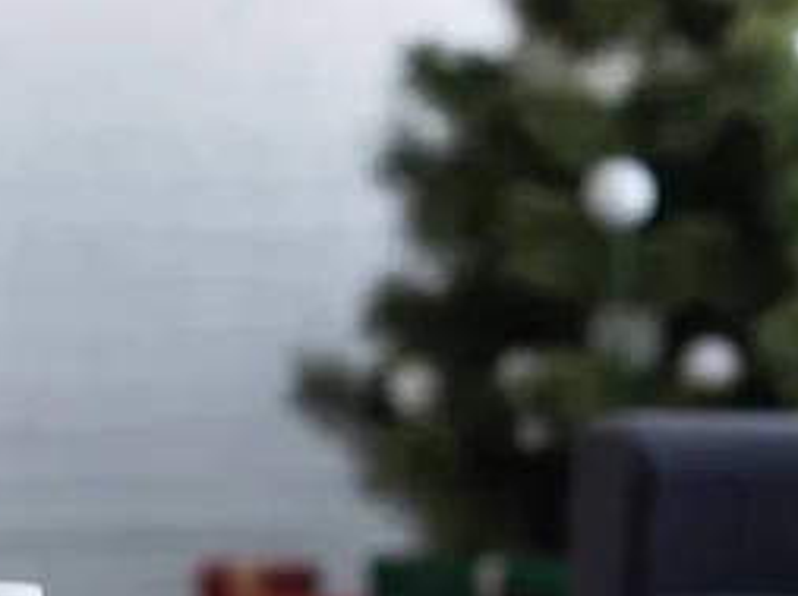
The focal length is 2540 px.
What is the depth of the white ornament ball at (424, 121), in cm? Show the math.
Opposite edges: (397, 106), (453, 139)
Physical size: about 9.4 cm
Size in the image = sqrt((453 - 397)^2 + (139 - 106)^2) = 65 px
Distance from the camera = focal length * physical size / size in the image = 2540 * 9.4 / 65 = 367.3 cm
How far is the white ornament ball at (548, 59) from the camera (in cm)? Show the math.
Opposite edges: (516, 62), (569, 62)
Physical size: about 7.0 cm
Size in the image = 569 - 516 = 53 px
Distance from the camera = focal length * physical size / size in the image = 2540 * 7.0 / 53 = 335.5 cm
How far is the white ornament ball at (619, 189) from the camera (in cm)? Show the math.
Opposite edges: (580, 193), (659, 193)
Physical size: about 9.8 cm
Size in the image = 659 - 580 = 79 px
Distance from the camera = focal length * physical size / size in the image = 2540 * 9.8 / 79 = 315.1 cm
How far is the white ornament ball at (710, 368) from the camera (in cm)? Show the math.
Opposite edges: (677, 363), (744, 363)
Physical size: about 8.5 cm
Size in the image = 744 - 677 = 67 px
Distance from the camera = focal length * physical size / size in the image = 2540 * 8.5 / 67 = 322.2 cm
